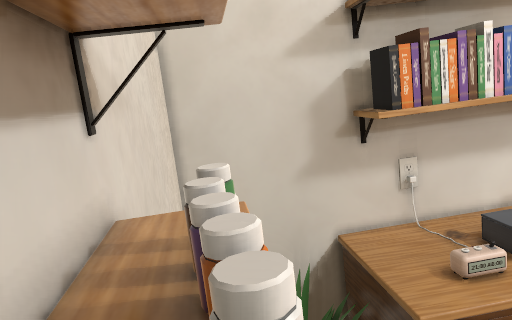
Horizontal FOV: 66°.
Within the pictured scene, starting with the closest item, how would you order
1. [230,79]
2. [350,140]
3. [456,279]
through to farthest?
[456,279] < [230,79] < [350,140]

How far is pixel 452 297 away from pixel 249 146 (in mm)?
737

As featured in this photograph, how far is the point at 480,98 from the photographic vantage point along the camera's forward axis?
1220mm

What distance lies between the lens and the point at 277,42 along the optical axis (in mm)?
1300

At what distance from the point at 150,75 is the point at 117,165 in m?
0.53

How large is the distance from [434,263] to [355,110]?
0.55m

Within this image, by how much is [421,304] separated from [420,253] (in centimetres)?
29.1

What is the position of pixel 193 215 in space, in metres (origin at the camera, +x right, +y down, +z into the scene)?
(-0.035, 0.031, 0.219)

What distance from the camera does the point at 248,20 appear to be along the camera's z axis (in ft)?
4.19

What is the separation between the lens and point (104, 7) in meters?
0.30

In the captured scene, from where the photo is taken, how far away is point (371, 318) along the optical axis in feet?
4.07

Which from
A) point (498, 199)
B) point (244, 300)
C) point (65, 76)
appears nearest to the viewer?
point (244, 300)

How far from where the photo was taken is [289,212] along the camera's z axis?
1396 millimetres

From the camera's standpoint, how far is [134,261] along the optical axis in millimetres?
320

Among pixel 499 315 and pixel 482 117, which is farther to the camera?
pixel 482 117

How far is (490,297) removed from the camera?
3.057 feet

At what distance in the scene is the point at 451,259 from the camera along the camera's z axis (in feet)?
3.45

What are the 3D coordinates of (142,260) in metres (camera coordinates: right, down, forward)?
(-0.092, 0.082, 0.320)

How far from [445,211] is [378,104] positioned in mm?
530

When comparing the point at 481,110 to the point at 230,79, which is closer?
the point at 230,79

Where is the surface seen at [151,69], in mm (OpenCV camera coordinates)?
(-271, -235, 1019)

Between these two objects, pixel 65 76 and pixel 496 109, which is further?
pixel 496 109

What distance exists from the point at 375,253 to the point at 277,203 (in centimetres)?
36.3
